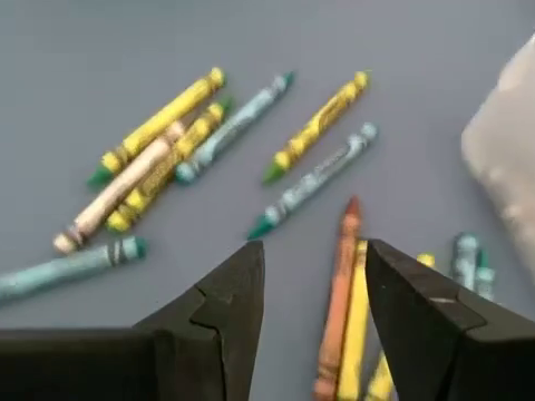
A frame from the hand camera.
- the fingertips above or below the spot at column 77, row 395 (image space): above
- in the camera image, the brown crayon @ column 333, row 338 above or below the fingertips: below
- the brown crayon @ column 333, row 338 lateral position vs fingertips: 1.0 centimeters right
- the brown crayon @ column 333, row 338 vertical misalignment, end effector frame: 5.1 centimeters down
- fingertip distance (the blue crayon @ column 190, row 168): 9.1 centimeters
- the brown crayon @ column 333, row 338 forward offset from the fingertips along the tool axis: 2.4 centimeters
